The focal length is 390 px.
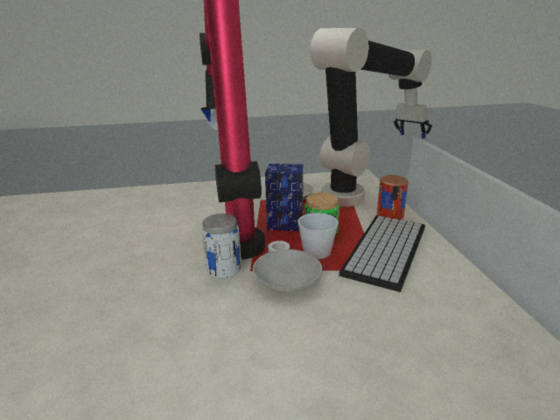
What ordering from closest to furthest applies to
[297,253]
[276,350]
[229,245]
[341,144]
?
[276,350] < [229,245] < [297,253] < [341,144]

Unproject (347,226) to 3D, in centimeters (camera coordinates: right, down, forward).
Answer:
(18.1, 4.3, 104.1)

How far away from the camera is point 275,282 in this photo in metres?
0.813

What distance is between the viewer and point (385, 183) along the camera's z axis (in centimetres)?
102.7

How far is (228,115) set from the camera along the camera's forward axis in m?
0.803

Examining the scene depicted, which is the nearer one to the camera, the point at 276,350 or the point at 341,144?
the point at 276,350

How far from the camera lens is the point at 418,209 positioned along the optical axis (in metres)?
1.441

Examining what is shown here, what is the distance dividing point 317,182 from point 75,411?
0.965 m

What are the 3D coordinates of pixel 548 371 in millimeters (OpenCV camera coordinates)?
(412, 248, 599)

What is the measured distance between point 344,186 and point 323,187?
7.5 centimetres

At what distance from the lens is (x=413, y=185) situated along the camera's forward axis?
1465mm

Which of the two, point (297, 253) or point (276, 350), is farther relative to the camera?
point (297, 253)

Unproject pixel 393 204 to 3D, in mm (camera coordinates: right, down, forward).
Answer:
(301, -15, 1036)

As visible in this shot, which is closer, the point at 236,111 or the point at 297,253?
the point at 236,111

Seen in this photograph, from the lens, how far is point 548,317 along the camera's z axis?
2.914ft

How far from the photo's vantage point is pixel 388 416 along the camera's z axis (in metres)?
0.536

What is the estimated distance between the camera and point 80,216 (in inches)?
44.28

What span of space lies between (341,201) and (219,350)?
24.45 inches

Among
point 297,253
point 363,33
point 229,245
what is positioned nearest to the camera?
point 229,245

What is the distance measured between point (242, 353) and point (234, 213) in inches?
12.94

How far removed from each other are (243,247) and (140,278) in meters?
0.232

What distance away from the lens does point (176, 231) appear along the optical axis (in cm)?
103.2

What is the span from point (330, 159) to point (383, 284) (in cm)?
45.3
